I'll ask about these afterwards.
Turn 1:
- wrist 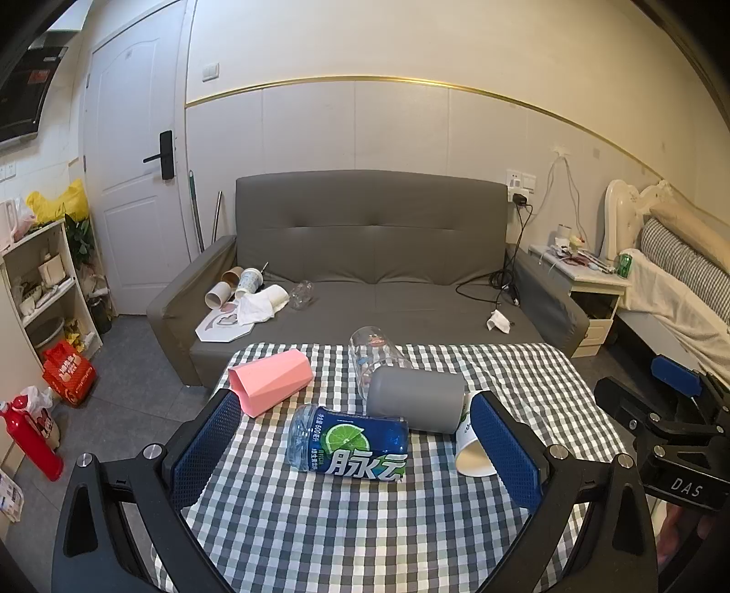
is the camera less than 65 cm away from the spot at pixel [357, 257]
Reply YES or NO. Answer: NO.
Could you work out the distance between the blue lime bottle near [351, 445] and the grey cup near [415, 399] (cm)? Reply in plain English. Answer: Close to 8.7 cm.
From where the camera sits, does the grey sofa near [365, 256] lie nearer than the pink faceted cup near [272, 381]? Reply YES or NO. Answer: NO.
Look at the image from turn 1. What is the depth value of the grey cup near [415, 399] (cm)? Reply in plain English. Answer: 27.9 cm, roughly.
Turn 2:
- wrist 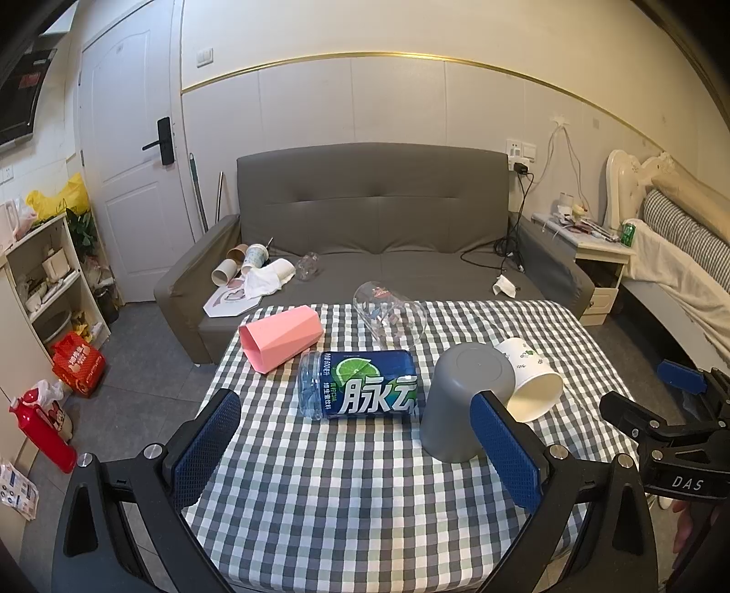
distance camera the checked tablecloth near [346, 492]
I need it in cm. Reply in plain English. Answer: Estimated at 21.4 cm.
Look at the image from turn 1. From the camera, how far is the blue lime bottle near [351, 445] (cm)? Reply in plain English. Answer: About 22.8 cm from the camera.
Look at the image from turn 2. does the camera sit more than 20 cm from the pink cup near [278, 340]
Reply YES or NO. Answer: YES.
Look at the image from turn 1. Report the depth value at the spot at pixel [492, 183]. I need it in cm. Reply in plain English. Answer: It's about 99.3 cm away.
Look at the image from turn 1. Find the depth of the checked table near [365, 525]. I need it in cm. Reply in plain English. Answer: Approximately 20.9 cm.
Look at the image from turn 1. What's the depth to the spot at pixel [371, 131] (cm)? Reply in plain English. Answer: The camera is 98.2 cm from the spot at pixel [371, 131].
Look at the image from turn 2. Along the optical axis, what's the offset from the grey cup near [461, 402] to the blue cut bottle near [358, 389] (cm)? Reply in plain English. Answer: Roughly 6.1 cm farther from the camera.
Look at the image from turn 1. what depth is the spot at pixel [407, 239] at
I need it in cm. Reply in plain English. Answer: It's about 107.5 cm away.
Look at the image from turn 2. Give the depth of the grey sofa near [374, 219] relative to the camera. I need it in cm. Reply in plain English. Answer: I'd estimate 107.2 cm.
